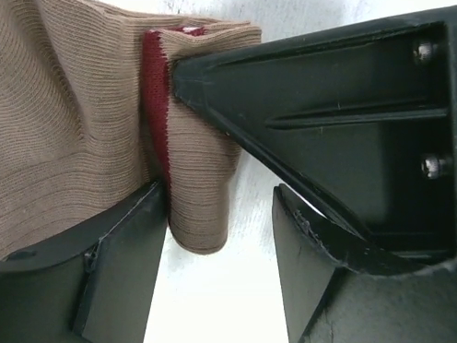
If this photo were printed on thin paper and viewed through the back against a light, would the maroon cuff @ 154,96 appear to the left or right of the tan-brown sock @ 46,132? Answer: left
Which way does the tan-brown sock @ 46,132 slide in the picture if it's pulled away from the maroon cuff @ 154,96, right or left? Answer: left
